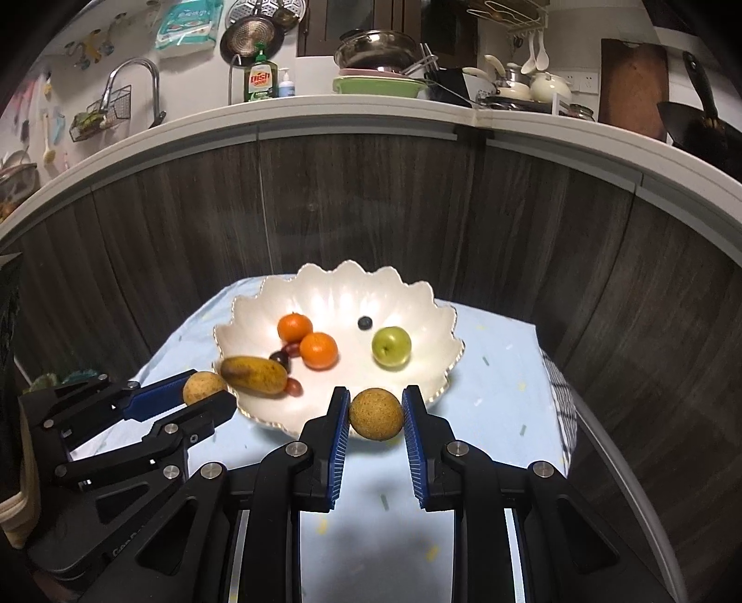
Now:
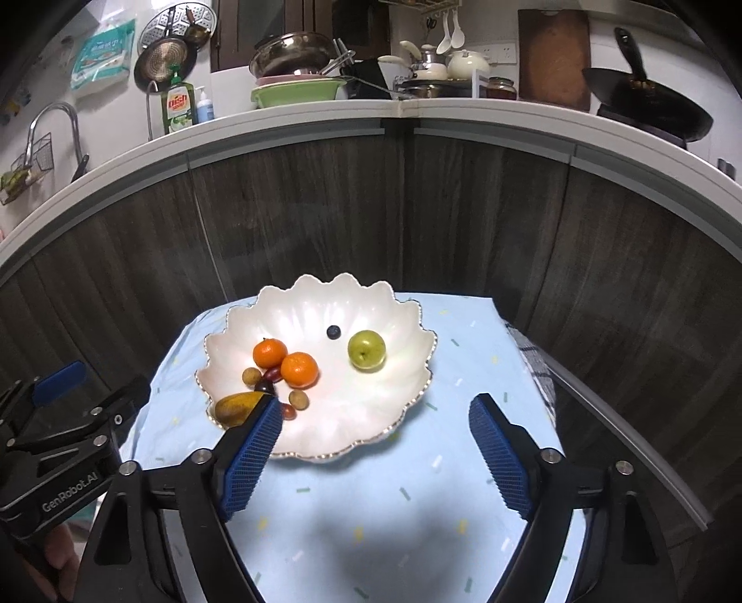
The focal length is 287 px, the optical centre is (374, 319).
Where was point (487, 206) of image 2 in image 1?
[547, 228]
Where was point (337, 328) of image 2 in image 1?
[369, 320]
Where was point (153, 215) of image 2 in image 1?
[216, 177]
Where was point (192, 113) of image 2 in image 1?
[273, 91]
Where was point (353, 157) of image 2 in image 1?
[422, 157]
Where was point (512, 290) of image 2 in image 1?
[558, 322]
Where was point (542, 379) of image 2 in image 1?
[566, 421]
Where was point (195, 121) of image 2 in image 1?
[273, 97]
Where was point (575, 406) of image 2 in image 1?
[594, 458]
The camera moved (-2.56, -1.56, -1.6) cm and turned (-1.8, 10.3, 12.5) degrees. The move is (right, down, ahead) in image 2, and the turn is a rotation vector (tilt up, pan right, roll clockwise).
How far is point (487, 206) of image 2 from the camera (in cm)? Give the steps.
Same point in image 1: (547, 228)
Lens distortion: too large to triangulate
Depth ≈ 43.5 cm
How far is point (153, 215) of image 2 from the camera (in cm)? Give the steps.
Same point in image 1: (216, 177)
Lens distortion: too large to triangulate
Depth ≈ 36.9 cm
